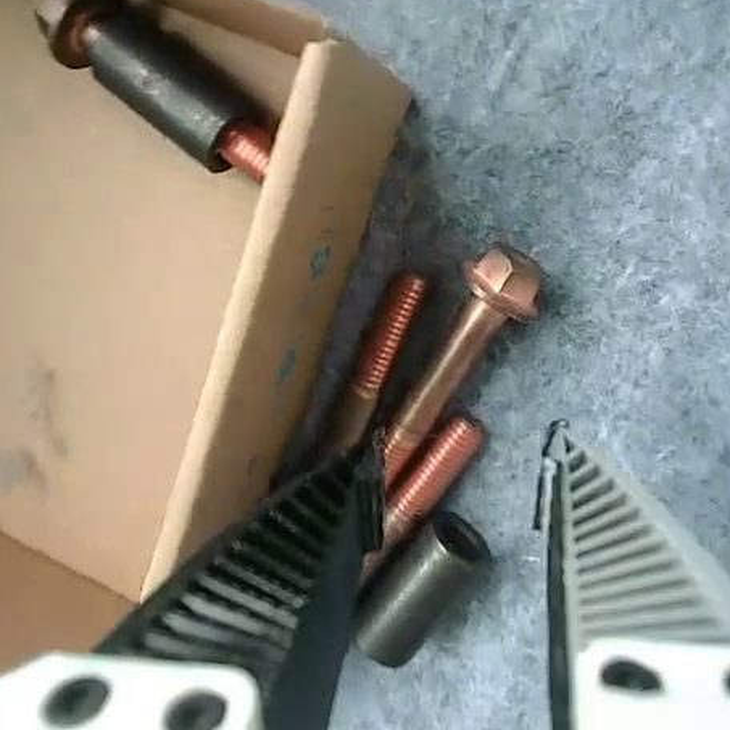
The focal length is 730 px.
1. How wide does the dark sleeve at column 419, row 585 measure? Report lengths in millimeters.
17
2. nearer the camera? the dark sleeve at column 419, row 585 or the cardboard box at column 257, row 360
cardboard box
